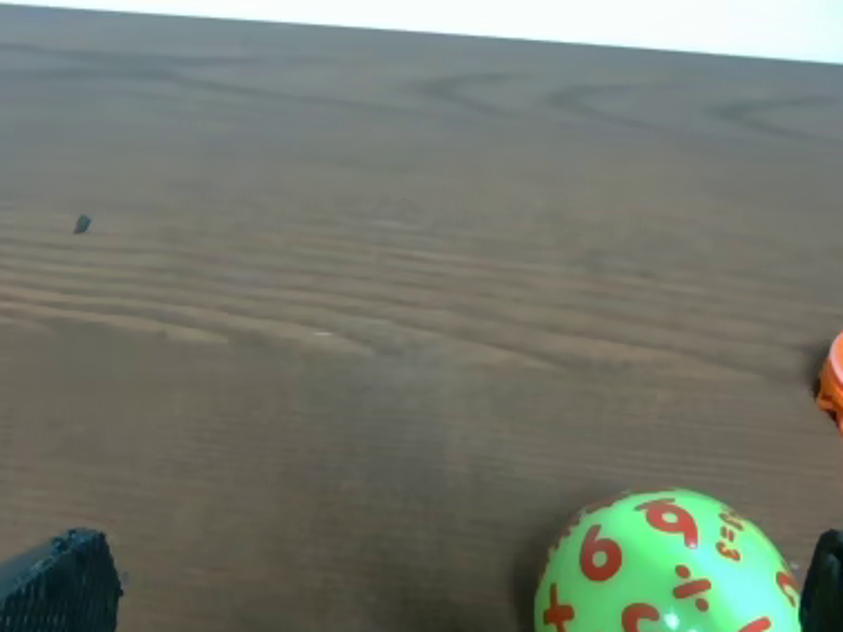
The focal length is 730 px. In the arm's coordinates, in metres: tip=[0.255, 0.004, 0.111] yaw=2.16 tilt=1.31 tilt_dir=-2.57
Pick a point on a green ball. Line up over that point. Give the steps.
Green ball: pixel (667, 621)
Spot straight below the gripper: below the picture
Error right in the picture ≈ 0.052 m
Error up in the picture ≈ 0.024 m
Picture right, in the arm's axes = (cos(yaw), sin(yaw)) = (cos(2.16), sin(2.16)) = (-0.556, 0.831)
Picture up, in the arm's axes = (-sin(yaw), cos(yaw)) = (-0.831, -0.556)
Move = error right × picture right + error up × picture up = 0.052 × (-0.556, 0.831) + 0.024 × (-0.831, -0.556) = (-0.049, 0.030) m
Target = tip + move = (0.255, 0.004) + (-0.049, 0.030) = (0.206, 0.034) m
Length of the move = √((-0.049)² + 0.030²) = 0.057 m
Lined up before the move (within 0.02 m)? 0.057 ≥ 0.02, so no
